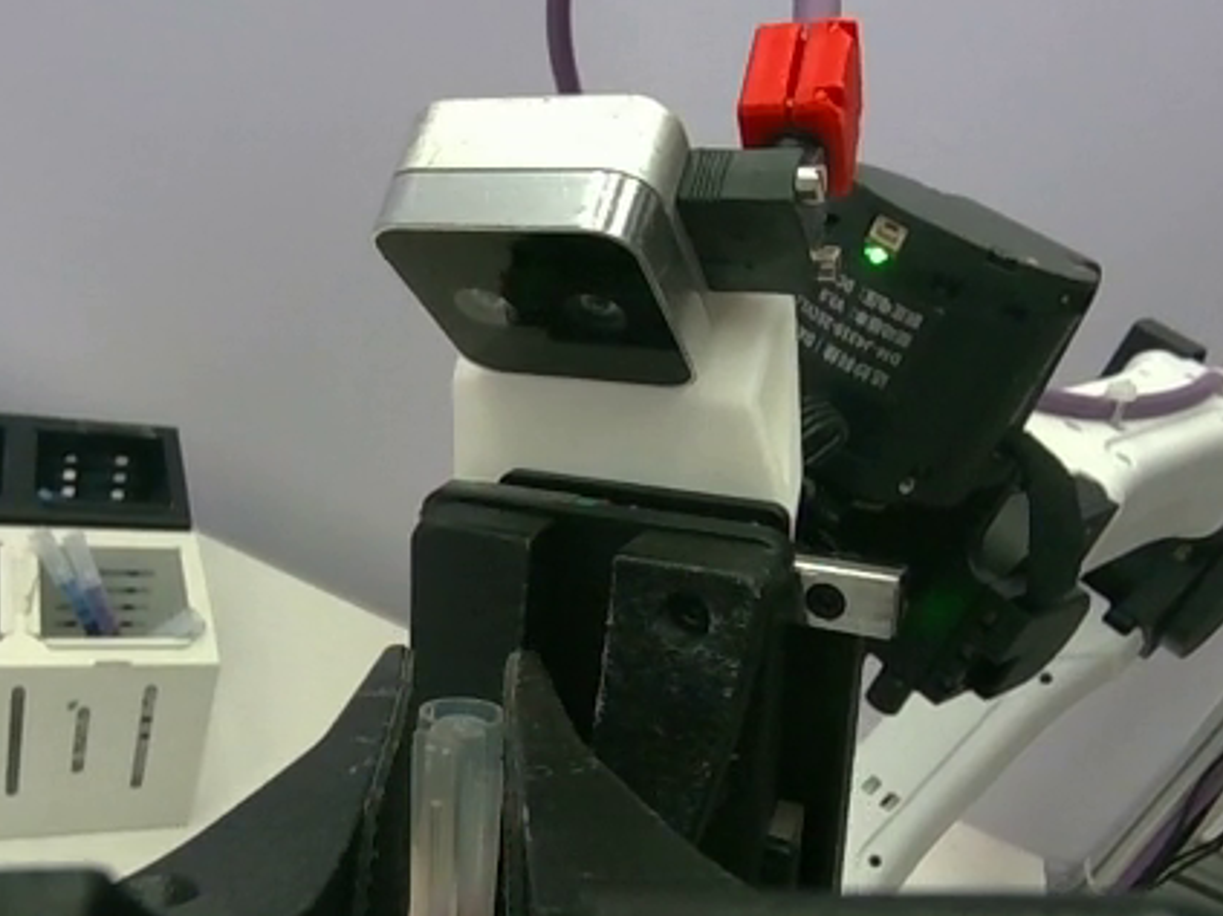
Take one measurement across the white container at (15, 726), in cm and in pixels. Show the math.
Actual span ≈ 16.3 cm
Opposite edges: (5, 527), (5, 836)
Apparent span = 836 - 527 = 309 px
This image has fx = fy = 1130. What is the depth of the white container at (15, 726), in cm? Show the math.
Distance from the camera = focal length * actual span / apparent span = 1130 * 16.3 / 309 = 59.6 cm
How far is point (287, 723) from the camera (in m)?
0.721
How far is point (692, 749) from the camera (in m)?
0.157
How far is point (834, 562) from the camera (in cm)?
16.9
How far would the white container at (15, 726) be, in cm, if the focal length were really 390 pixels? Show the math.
Distance from the camera = focal length * actual span / apparent span = 390 * 16.3 / 309 = 20.6 cm
